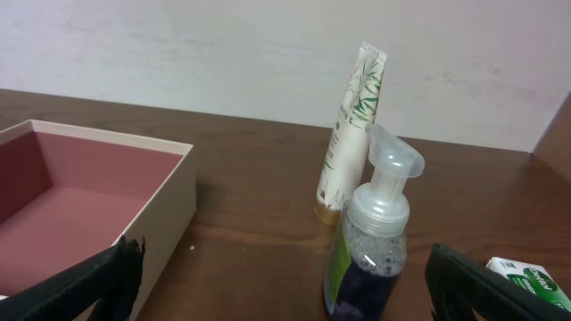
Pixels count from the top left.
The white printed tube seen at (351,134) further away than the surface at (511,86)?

no

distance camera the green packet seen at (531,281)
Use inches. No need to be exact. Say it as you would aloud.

eleven inches

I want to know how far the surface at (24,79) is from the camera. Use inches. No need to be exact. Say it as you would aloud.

twenty-three inches

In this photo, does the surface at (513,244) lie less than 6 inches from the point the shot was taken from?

no

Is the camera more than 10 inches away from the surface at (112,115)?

yes

